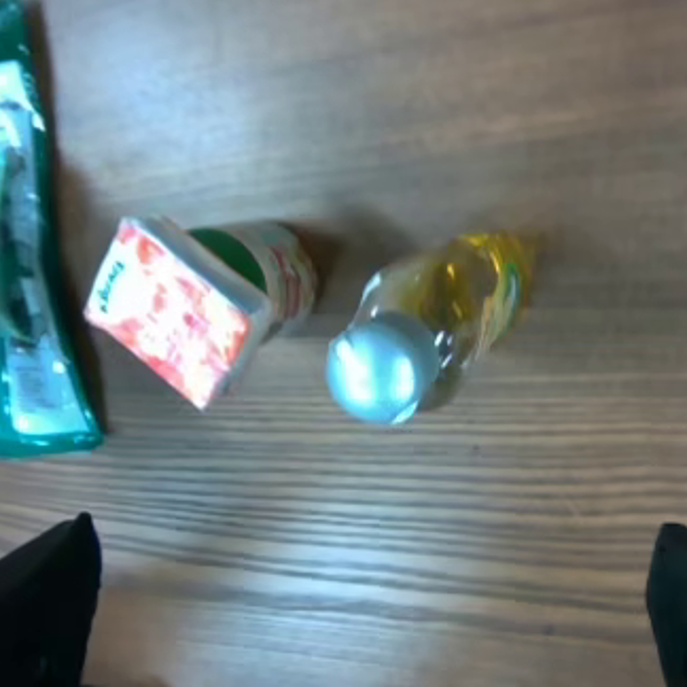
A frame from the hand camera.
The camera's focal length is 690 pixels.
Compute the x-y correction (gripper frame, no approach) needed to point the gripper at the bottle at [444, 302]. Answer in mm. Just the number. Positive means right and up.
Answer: 23, -24
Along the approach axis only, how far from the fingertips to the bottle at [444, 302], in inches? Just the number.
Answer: 5
